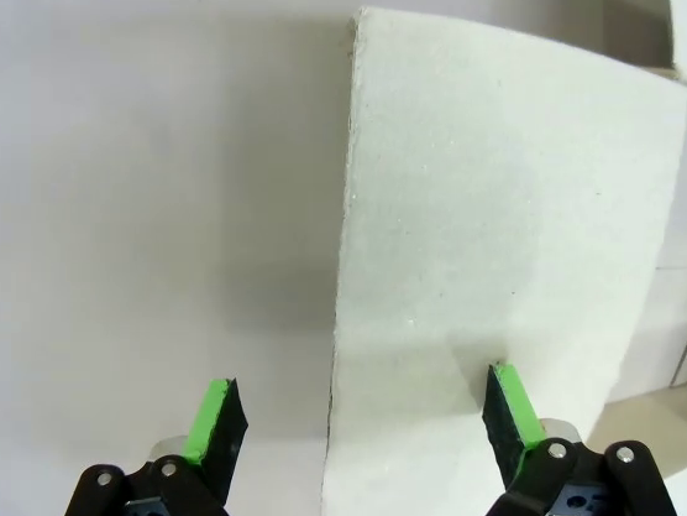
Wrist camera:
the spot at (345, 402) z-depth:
5 inches
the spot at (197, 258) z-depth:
9 inches
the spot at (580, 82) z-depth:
4 inches
